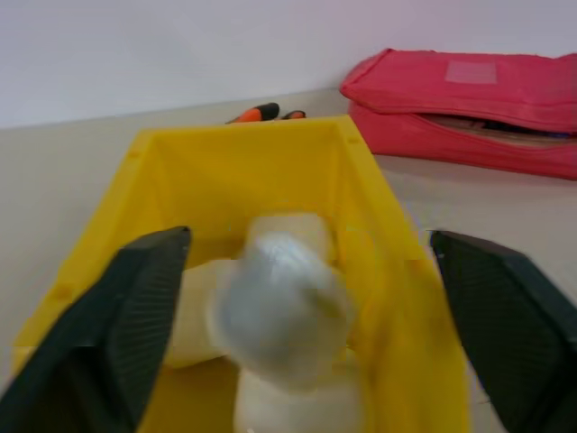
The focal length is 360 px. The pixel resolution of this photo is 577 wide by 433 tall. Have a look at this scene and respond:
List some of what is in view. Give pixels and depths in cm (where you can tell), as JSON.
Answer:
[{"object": "bin", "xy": [361, 180], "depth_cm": 15.9}, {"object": "blurred white case", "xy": [280, 306]}]

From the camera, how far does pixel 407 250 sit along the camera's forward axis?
116 mm

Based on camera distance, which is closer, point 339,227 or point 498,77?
point 339,227

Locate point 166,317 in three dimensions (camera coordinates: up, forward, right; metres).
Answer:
(-0.021, 0.078, -0.026)

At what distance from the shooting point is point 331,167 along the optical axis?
0.210 m

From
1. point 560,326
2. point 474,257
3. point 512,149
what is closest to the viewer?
point 560,326

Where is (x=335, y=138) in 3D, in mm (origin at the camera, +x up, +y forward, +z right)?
(46, 201, 28)

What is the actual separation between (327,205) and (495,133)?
0.218 metres

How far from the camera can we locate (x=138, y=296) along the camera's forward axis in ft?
0.213

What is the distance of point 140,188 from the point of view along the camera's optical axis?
0.169 m

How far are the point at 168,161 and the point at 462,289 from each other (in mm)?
165

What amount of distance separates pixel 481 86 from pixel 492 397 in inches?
14.13

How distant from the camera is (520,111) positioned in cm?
33.2

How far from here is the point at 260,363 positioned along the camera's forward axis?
98 mm

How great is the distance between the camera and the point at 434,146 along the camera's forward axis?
0.352 m

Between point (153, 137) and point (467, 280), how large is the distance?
167 millimetres

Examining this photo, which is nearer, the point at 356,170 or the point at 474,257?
the point at 474,257

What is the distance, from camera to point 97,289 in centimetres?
6.2
